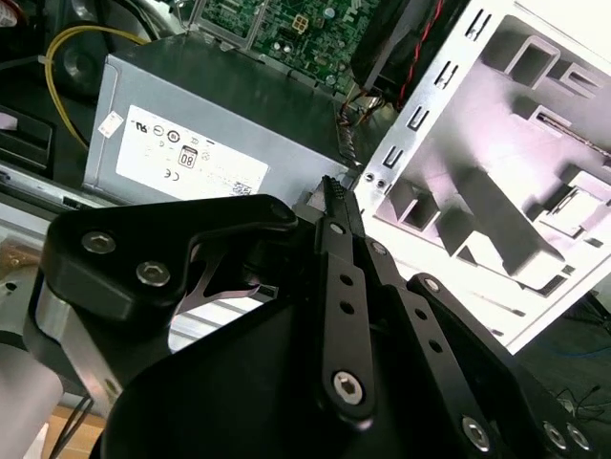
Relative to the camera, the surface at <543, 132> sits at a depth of 34.6 centimeters.
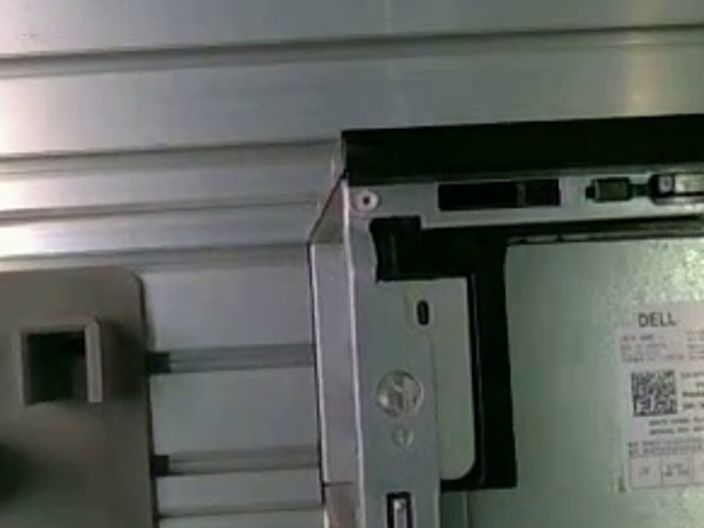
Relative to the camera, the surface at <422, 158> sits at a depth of 21.0 centimeters.
